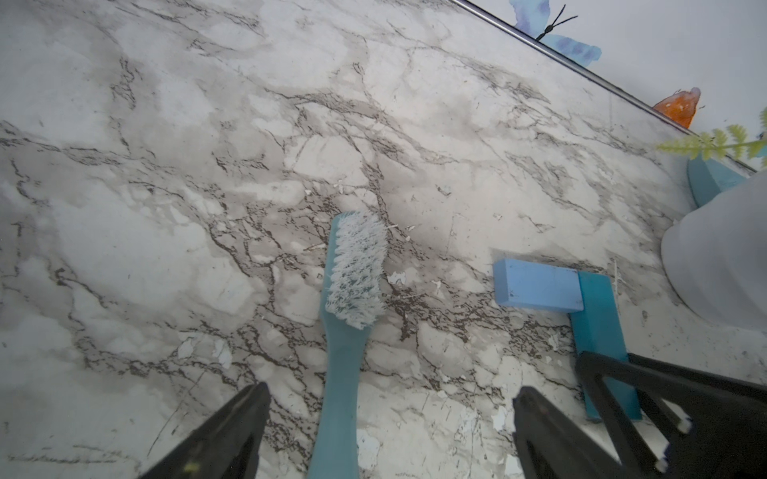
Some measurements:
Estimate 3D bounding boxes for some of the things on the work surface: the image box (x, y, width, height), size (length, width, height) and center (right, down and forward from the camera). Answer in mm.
light blue rectangular block: [493, 259, 91, 54]; [61, 29, 15]; [109, 33, 193] mm

